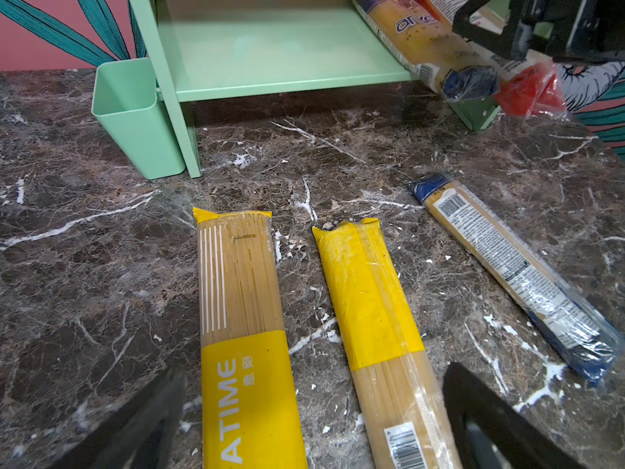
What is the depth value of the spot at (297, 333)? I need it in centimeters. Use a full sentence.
The scene depth at the spot at (297, 333) is 28.2 centimetres.
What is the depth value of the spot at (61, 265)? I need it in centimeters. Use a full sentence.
The scene depth at the spot at (61, 265) is 28.7 centimetres.
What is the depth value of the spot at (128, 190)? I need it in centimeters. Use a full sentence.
The scene depth at the spot at (128, 190) is 34.2 centimetres.
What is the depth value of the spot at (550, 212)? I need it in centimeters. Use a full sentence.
The scene depth at the spot at (550, 212) is 41.3 centimetres.
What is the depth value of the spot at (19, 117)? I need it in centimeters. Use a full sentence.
The scene depth at the spot at (19, 117) is 37.7 centimetres.
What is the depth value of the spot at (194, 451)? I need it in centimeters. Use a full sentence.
The scene depth at the spot at (194, 451) is 22.8 centimetres.
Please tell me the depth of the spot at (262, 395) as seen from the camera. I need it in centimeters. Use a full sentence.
By my estimate, the spot at (262, 395) is 22.7 centimetres from the camera.
